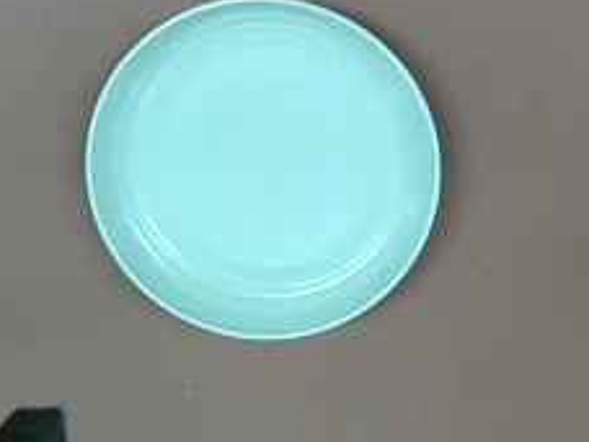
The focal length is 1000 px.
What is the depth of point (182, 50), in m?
0.565
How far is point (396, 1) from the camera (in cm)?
57.1
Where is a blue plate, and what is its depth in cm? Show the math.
Location: (264, 148)
Opposite edges: (86, 168), (440, 168)
Size in the image = 440 - 86 = 354 px
True size ≈ 20.0 cm
Distance = focal length × true size / size in the image = 1000 × 20.0 / 354 = 56.5 cm
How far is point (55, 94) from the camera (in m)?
0.580
